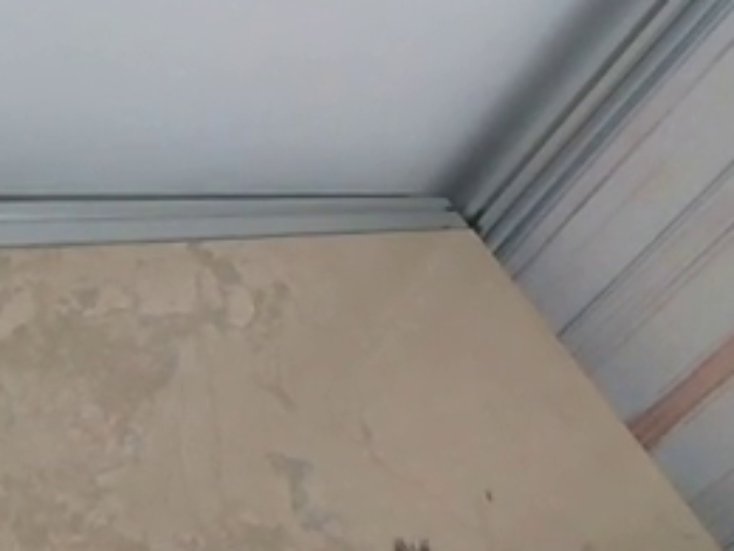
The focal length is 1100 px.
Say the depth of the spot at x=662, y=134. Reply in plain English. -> 99.8 cm from the camera.
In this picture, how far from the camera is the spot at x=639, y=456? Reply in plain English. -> I'd estimate 93.5 cm.
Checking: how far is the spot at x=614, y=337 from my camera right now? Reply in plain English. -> I'd estimate 103.9 cm.
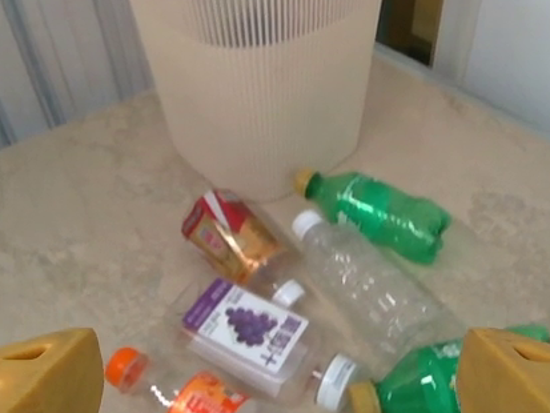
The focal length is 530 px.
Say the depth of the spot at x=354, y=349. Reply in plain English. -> 45.9 cm from the camera.
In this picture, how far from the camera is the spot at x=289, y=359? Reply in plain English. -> I'd estimate 41.3 cm.
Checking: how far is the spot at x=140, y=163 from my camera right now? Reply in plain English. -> I'd estimate 65.4 cm.
